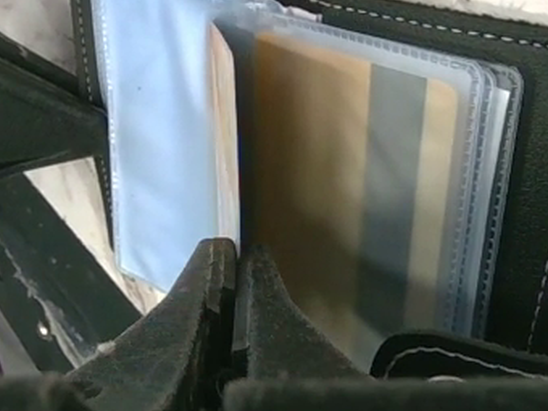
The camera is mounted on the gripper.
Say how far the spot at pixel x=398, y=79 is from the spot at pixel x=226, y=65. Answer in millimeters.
~46 millimeters.
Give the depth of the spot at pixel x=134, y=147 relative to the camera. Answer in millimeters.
~201 millimeters.
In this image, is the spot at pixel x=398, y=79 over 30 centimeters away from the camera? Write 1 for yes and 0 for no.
0
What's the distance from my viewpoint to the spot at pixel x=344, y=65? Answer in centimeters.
~14.0 centimeters.
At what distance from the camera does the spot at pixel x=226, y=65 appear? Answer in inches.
~6.3 inches.
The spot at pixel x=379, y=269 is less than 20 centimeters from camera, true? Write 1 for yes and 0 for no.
1
